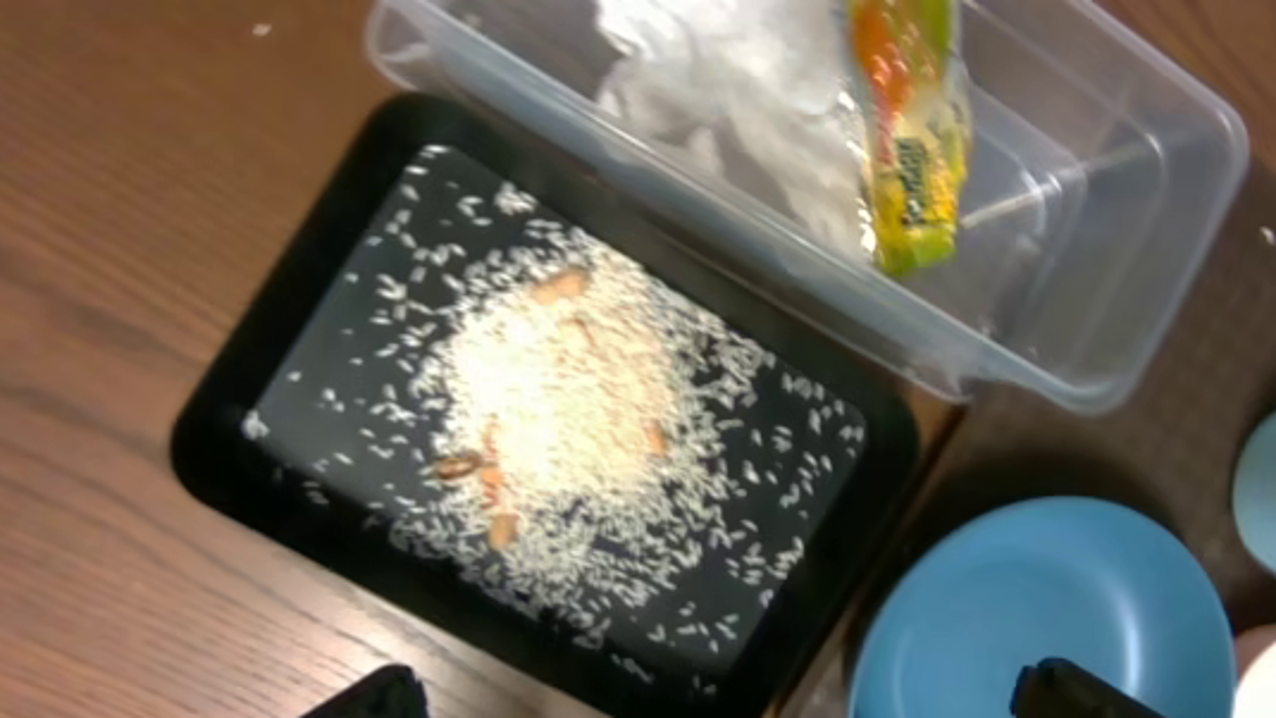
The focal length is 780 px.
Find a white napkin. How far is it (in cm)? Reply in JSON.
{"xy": [711, 70], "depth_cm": 33.3}
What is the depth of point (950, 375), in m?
0.38
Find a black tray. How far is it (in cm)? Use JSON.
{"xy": [735, 702], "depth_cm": 37.7}
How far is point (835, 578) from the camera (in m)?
0.38
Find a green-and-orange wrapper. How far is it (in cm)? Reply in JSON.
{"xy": [905, 120], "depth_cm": 32.7}
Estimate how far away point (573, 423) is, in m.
0.36
